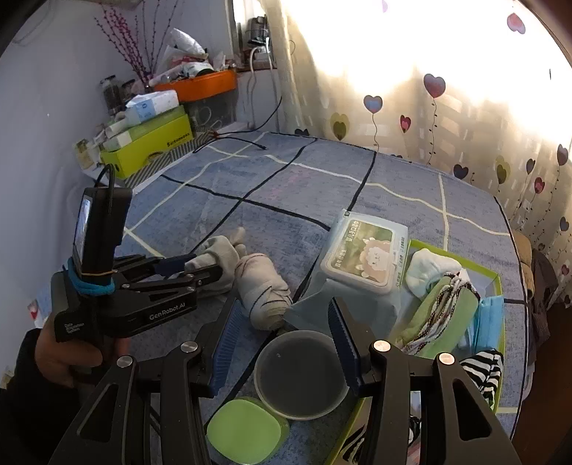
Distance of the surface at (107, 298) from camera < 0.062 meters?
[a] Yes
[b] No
[b] No

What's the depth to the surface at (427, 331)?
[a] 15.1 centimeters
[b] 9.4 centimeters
[a] 15.1 centimeters

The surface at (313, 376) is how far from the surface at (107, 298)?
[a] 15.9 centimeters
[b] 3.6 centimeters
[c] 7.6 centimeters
[a] 15.9 centimeters

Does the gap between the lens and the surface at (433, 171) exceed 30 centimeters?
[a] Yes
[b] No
[a] Yes

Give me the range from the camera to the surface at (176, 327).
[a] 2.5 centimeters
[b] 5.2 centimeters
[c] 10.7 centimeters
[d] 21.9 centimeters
[d] 21.9 centimeters

